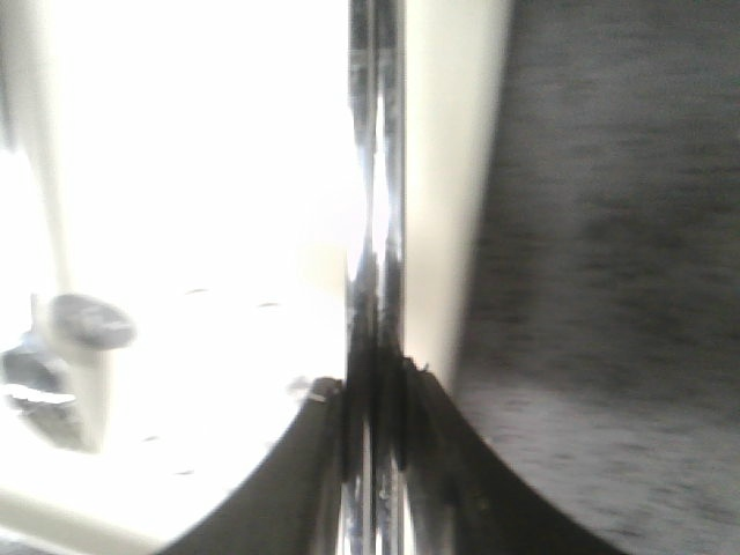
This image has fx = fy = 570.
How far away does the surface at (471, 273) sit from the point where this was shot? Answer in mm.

~155 mm

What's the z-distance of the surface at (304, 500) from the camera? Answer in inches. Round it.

~3 in

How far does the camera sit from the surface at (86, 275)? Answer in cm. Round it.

~18 cm

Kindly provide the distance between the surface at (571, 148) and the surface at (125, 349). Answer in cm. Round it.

~15 cm

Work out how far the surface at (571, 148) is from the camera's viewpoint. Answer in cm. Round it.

~14 cm

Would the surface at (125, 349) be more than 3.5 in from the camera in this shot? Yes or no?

yes

